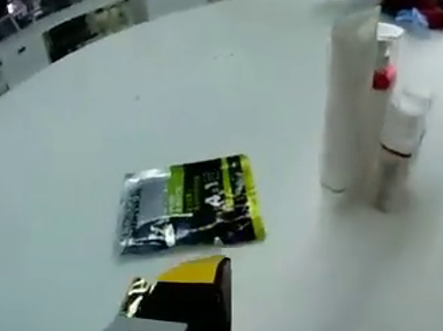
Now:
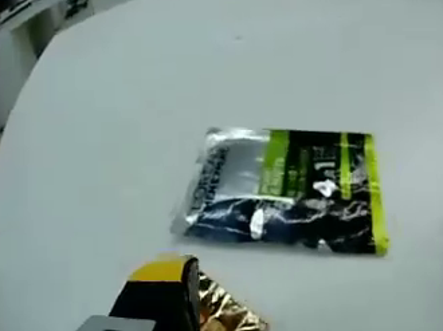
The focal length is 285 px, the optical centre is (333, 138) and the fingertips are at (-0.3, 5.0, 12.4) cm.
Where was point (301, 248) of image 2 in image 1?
[202, 245]
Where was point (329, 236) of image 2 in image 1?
[221, 234]
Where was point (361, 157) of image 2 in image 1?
[239, 173]
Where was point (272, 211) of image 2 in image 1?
[179, 224]
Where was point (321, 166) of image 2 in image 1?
[209, 186]
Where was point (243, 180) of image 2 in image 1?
[156, 207]
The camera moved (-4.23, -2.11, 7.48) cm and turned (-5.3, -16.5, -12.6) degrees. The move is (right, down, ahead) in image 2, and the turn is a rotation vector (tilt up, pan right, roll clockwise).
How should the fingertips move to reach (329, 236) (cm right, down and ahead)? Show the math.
Match in image 1: (221, 234)
Lens distortion: too large to triangulate
Depth by eye ≈ 19.2 cm
Right of the camera ≈ -0.3 cm
Down from the camera ≈ 6.9 cm
Offset = (right, down, depth) − fingertips = (-0.3, 6.9, 19.2) − (-0.3, 5.0, 12.4) = (0.0, 1.9, 6.8) cm
Would closing now pinch that exact spot? no
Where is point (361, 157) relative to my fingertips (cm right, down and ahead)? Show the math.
Match in image 1: (239, 173)
Lens distortion: too large to triangulate
Depth by eye ≈ 24.8 cm
Right of the camera = (x − centre x) × depth / focal length = (361 − 333) × 24.8 / 285 = 2.4 cm
Down from the camera = (y − centre y) × depth / focal length = (157 − 138) × 24.8 / 285 = 1.7 cm
Offset = (right, down, depth) − fingertips = (2.4, 1.7, 24.8) − (-0.3, 5.0, 12.4) = (2.7, -3.3, 12.4) cm
Would closing now pinch that exact spot? no
